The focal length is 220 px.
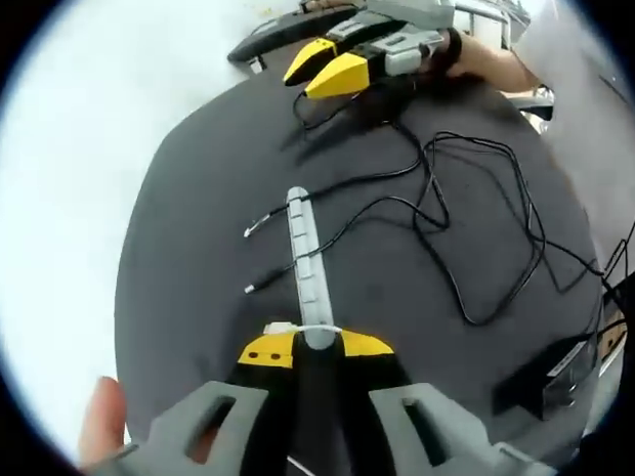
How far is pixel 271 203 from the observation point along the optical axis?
196 millimetres

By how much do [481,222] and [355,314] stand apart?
114 millimetres

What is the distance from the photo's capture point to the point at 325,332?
13.0cm

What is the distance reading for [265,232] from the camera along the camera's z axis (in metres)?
0.185

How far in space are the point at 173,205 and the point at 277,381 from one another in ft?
0.995

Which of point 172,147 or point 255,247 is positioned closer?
point 255,247

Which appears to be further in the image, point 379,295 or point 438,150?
point 438,150

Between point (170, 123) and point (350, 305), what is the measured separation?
67.9 centimetres

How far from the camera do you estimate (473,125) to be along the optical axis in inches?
6.03

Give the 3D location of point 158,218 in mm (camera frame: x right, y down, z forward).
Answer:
(-255, -30, 277)

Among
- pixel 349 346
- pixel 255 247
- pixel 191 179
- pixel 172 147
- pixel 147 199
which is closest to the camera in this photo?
pixel 349 346

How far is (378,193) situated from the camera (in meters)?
0.162

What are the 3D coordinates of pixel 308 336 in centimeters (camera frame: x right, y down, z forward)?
(-0.6, 6.4, 13.1)

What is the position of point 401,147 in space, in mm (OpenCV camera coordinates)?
(75, -80, 171)

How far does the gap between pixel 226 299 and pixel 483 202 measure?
0.747ft

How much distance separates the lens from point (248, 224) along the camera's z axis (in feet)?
0.645

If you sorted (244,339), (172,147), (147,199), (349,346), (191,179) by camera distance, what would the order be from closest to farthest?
(349,346), (244,339), (191,179), (147,199), (172,147)

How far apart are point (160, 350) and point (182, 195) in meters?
0.215

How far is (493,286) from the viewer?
0.352 ft

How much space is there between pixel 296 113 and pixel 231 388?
28.1 centimetres

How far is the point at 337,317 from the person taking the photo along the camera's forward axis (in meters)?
0.139

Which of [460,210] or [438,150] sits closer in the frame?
[460,210]

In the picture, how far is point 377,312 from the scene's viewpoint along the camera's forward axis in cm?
13.1
